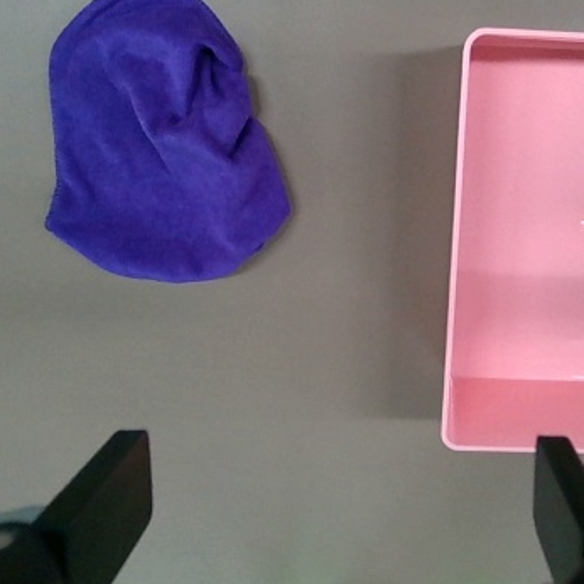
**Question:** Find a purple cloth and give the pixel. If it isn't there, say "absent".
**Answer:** column 164, row 154

